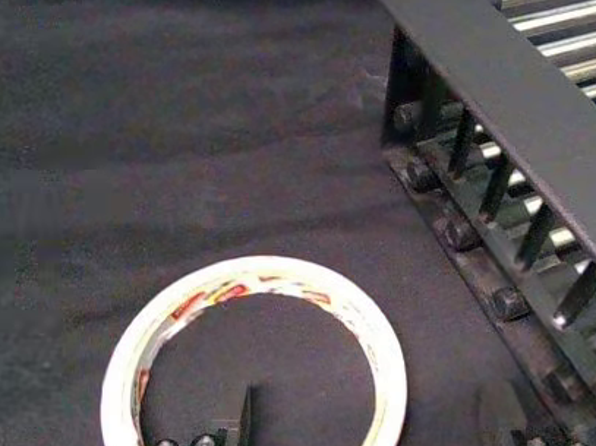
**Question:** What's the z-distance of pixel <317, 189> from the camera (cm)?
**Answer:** 23.5 cm

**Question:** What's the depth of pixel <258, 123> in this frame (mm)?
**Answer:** 259 mm

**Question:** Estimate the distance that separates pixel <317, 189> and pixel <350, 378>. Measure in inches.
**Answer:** 3.2 in

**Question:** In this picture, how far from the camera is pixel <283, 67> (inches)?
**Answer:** 11.2 in

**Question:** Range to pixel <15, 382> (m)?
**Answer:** 0.187 m

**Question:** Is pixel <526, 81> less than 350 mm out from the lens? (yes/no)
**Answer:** yes

